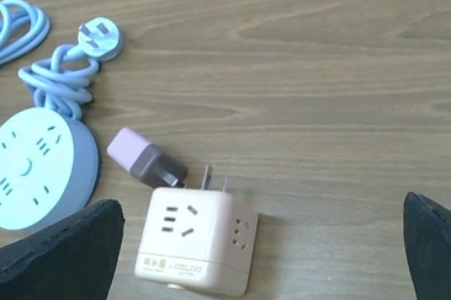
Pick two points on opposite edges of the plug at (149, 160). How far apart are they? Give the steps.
Physical size ≈ 2.7 cm
Opposite edges: (136, 179), (159, 147)
Size in the image = √((159 - 136)² + (179 - 147)²) = 39 px
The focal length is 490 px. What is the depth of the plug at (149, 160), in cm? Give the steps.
Depth = focal length × physical size / size in the image = 490 × 2.7 / 39 = 33.9 cm
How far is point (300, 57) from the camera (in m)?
0.375
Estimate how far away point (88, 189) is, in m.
0.383
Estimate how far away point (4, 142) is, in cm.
40.1
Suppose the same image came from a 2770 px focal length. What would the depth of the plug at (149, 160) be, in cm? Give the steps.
Depth = focal length × physical size / size in the image = 2770 × 2.7 / 39 = 191.8 cm
